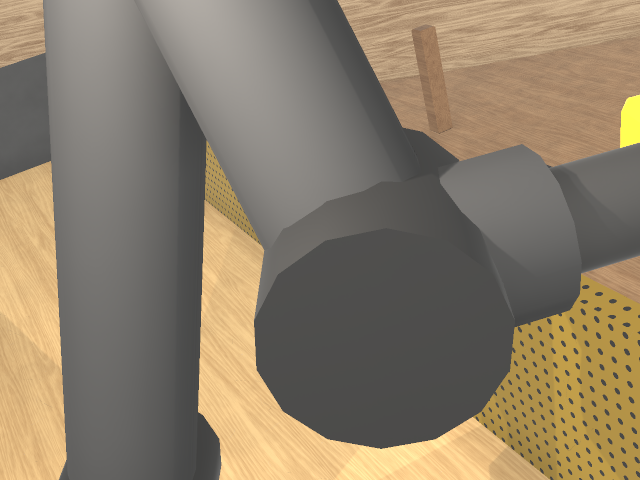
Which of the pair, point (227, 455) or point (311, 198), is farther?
point (227, 455)

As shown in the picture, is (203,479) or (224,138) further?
(203,479)

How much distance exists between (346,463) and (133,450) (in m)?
0.270

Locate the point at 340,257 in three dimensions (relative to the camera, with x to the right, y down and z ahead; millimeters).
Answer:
(7, 6, 311)

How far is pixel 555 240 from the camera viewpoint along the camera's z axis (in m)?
0.346

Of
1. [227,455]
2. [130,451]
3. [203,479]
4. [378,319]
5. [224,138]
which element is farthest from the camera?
[227,455]

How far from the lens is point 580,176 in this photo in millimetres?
368

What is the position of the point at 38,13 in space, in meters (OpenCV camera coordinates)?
(-1.095, -0.881, 3.616)

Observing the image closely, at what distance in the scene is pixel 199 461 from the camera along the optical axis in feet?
1.766

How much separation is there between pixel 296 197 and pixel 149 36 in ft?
0.322

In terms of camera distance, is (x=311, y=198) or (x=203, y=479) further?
(x=203, y=479)

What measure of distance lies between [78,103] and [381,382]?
6.85 inches

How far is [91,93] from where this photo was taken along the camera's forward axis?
38.7 cm

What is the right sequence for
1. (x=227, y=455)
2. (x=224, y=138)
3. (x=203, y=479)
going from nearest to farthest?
(x=224, y=138) < (x=203, y=479) < (x=227, y=455)

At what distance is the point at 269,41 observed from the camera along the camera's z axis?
33.3 centimetres

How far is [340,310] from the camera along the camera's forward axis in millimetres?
321

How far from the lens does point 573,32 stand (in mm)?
3415

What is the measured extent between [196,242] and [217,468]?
185 millimetres

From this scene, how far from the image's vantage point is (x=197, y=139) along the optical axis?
419 mm

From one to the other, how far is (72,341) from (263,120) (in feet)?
0.592

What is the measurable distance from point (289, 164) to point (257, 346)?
0.066 meters

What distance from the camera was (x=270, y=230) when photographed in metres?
0.351

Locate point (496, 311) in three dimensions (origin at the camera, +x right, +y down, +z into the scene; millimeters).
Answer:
(61, 25, 320)
